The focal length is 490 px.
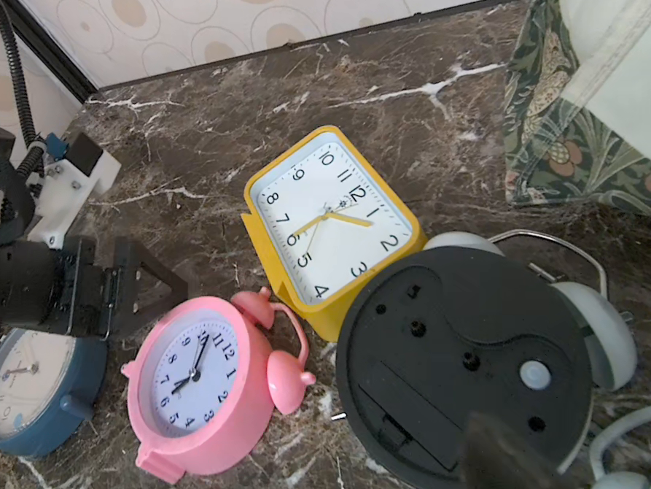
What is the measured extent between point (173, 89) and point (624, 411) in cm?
57.8

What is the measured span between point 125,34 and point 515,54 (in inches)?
22.25

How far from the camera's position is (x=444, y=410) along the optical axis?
10.45 inches

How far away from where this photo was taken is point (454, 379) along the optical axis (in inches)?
10.65

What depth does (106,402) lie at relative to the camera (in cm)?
41.3

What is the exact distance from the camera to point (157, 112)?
0.634 m

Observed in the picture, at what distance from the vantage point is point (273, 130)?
51.1 cm

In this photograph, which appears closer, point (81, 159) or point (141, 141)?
point (81, 159)

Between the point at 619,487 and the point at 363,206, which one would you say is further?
the point at 363,206

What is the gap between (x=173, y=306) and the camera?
0.382 m

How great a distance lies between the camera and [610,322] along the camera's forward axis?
0.871 ft

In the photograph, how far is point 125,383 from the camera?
0.415 meters

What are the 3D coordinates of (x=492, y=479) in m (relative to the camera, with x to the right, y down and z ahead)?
(0.027, 0.036, 0.099)

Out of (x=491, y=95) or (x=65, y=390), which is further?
(x=491, y=95)

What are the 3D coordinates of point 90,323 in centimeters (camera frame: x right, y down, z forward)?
(-16.3, 5.1, 32.2)

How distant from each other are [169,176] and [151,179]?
0.030 meters

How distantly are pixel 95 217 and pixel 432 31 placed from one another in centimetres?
43.1
